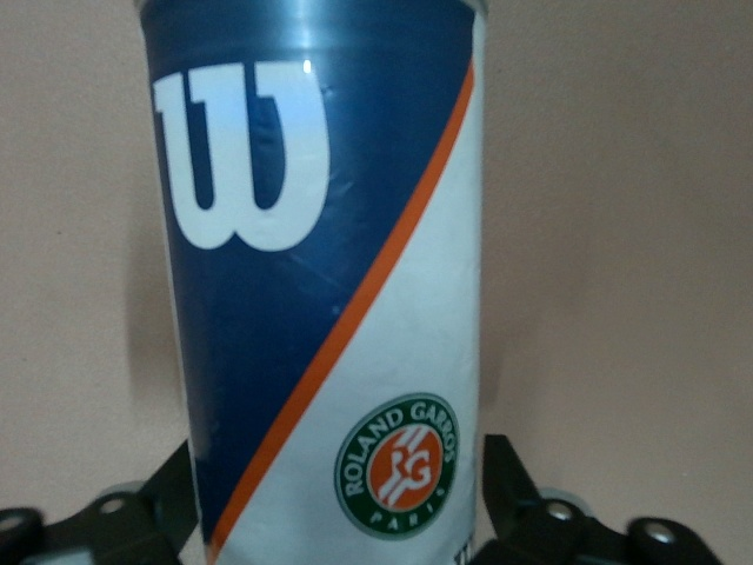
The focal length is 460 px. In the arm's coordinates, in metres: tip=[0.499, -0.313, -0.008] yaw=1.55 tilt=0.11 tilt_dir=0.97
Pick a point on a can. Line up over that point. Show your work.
Can: at (318, 123)
Where the gripper would land: (351, 457)
Offset right in the picture ≈ -0.005 m
Offset up in the picture ≈ 0.101 m
Picture right, in the arm's axes = (cos(yaw), sin(yaw)) = (cos(1.55), sin(1.55)) = (0.021, 1.000)
Picture up, in the arm's axes = (-sin(yaw), cos(yaw)) = (-1.000, 0.021)
Move = offset right × picture right + offset up × picture up = -0.005 × (0.021, 1.000) + 0.101 × (-1.000, 0.021) = (-0.101, -0.003) m
New position = tip + move = (0.499, -0.313) + (-0.101, -0.003) = (0.398, -0.316) m
Distance to move = √((-0.101)² + (-0.003)²) = 0.101 m
Lined up before the move (within 0.02 m)? 0.101 ≥ 0.02, so no
